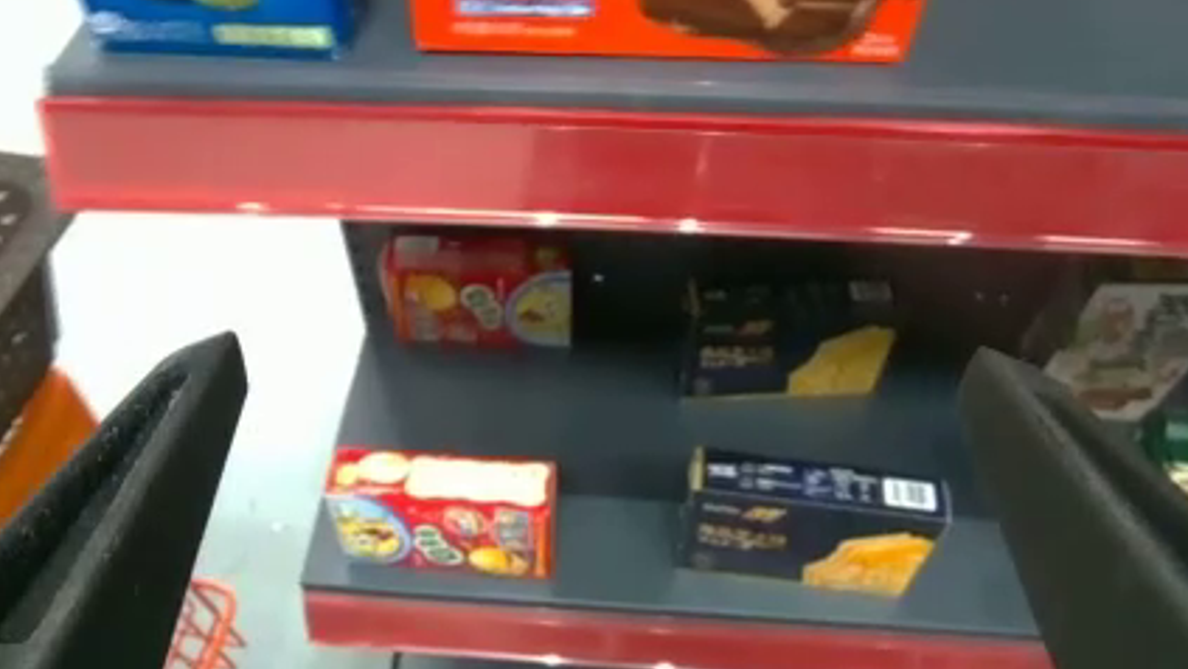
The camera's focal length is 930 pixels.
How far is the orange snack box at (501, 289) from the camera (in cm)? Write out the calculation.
True size ≈ 16.4 cm
Edges: (386, 289), (568, 289)
Size in pixels = 568 − 386 = 182 px
Depth = focal length × true size / size in pixels = 930 × 16.4 / 182 = 83.8 cm
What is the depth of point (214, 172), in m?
0.339
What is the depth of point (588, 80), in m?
0.322
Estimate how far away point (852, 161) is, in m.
0.312
